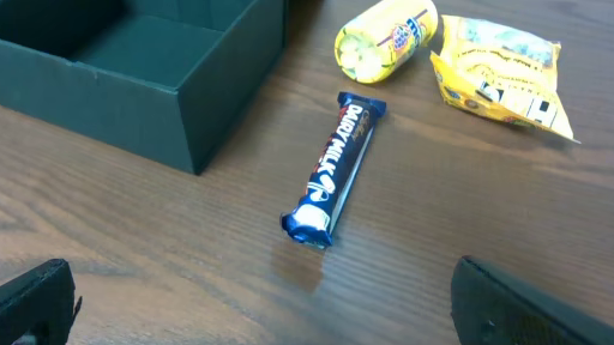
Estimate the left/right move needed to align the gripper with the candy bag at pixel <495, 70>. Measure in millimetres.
183 millimetres to the right, approximately.

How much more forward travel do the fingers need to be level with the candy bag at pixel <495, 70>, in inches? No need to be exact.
9 inches more.

